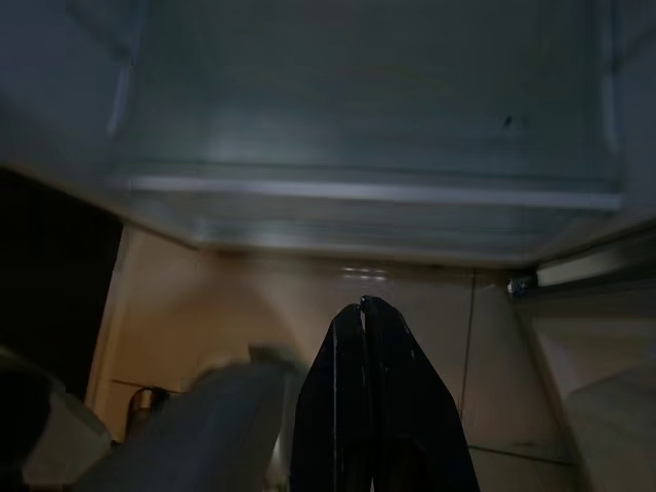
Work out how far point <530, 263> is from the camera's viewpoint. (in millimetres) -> Point <530, 263> sits about 557 mm away.
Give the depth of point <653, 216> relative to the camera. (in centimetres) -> 31.9 cm, roughly.
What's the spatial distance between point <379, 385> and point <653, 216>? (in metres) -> About 0.349 m.
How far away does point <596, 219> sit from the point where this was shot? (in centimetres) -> Roughly 37.3 cm.
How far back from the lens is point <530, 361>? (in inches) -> 23.6 in from the camera.
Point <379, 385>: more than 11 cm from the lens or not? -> nope
